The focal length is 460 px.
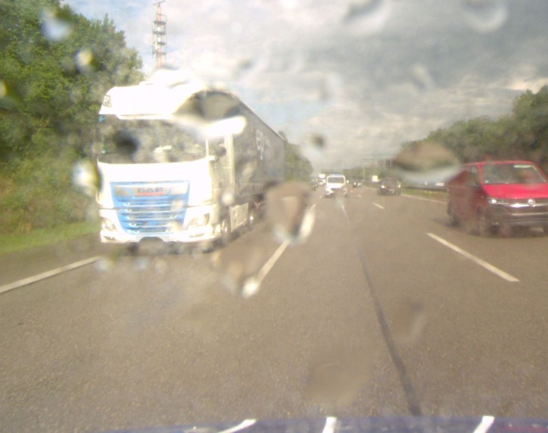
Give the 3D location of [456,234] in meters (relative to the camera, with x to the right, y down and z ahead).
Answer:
(5.08, 0.49, 12.17)

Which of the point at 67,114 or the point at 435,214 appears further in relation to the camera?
the point at 67,114

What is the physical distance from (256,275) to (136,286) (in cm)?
199

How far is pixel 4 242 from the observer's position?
16.8m

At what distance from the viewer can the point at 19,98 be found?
27.3 m

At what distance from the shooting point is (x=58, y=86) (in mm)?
27315

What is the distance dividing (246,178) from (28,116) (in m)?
19.1

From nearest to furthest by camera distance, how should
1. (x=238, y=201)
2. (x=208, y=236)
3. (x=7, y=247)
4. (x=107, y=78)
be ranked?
(x=208, y=236)
(x=238, y=201)
(x=7, y=247)
(x=107, y=78)

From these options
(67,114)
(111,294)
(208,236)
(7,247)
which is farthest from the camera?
(67,114)

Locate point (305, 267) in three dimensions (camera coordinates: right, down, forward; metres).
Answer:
(0.68, 0.95, 8.95)

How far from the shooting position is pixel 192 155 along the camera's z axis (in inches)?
399

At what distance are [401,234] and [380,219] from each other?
4.49 m

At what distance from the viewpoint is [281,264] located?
9366 mm

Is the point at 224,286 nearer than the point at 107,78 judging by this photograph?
Yes

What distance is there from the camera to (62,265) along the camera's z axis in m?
10.8

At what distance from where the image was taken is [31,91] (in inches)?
1064

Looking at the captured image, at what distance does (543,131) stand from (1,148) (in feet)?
245

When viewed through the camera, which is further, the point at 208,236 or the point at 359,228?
the point at 359,228

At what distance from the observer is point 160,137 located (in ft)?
34.1

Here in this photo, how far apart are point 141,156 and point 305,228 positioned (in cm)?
653

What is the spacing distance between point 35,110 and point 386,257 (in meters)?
25.0

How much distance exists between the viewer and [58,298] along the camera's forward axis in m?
7.57

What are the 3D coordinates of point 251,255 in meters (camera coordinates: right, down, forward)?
(-0.41, 0.85, 10.67)
